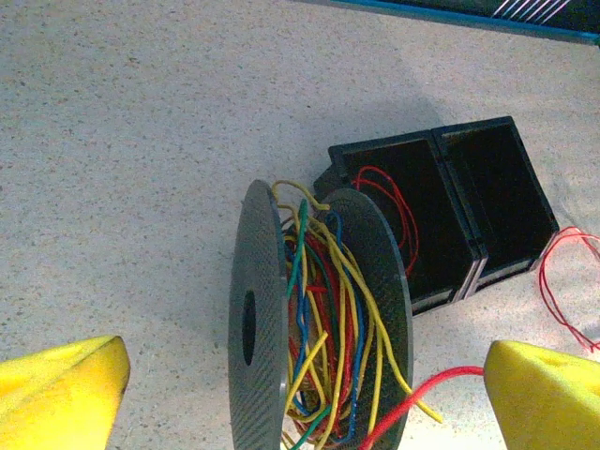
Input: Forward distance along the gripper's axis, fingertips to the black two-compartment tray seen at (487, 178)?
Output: Estimated 367 millimeters.
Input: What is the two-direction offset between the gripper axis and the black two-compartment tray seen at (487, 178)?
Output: Move 227 millimeters right and 82 millimeters down.
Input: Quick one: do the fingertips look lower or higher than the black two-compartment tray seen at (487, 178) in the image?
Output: In the image, the fingertips appear lower than the black two-compartment tray seen at (487, 178).
